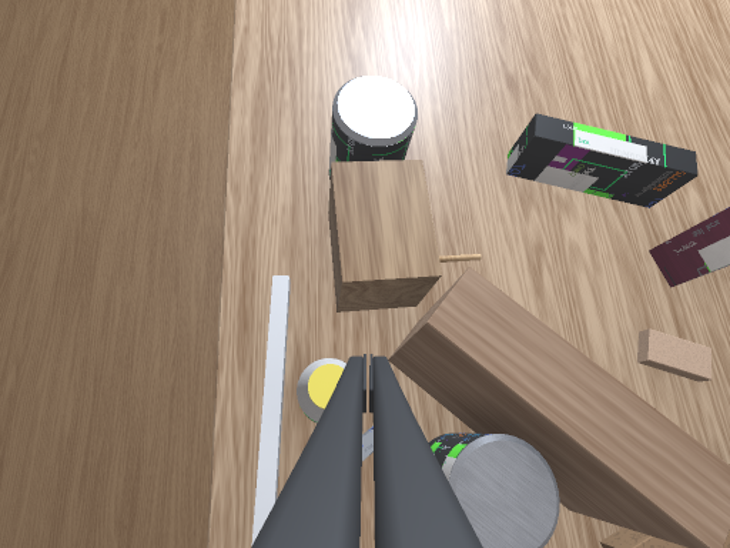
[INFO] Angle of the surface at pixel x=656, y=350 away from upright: 88 deg
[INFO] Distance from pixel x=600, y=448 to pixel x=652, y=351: 22 centimetres
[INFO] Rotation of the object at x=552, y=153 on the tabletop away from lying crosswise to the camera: 11 deg
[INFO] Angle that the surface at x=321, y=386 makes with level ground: 0 deg
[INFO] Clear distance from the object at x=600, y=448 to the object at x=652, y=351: 11 centimetres
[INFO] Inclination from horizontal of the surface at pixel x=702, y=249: 90 deg
